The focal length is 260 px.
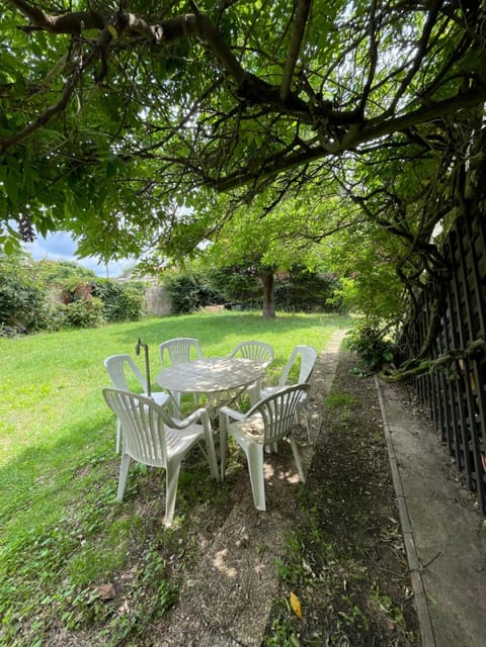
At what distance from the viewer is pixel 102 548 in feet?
5.16

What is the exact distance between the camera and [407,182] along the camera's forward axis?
1.98 metres

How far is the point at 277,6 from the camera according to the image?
1188 millimetres

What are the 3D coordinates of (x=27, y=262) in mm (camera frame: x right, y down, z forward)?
(-6387, -1818, 7719)

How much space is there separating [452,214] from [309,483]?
258 cm

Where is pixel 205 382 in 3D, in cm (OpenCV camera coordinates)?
(-33, 51, 225)

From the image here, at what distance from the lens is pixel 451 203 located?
2020mm

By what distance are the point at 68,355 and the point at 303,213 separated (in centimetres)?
571

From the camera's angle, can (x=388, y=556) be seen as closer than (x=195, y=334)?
Yes

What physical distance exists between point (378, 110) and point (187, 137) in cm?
149

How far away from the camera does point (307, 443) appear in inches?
97.7

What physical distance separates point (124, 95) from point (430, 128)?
5.85ft

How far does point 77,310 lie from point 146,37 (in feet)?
33.8

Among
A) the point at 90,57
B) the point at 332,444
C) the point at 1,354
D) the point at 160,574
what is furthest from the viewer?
the point at 1,354

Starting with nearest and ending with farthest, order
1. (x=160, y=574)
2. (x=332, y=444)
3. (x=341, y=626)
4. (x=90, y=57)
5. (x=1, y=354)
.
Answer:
(x=90, y=57)
(x=341, y=626)
(x=160, y=574)
(x=332, y=444)
(x=1, y=354)

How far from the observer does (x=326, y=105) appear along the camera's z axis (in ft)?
3.49

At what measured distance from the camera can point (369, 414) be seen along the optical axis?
293cm

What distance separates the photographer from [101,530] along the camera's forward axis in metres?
1.69

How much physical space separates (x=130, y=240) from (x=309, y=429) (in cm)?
226

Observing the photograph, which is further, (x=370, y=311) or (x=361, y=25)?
(x=370, y=311)

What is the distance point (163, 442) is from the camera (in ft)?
5.51

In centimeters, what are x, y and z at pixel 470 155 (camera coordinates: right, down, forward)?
(142, -105, 162)
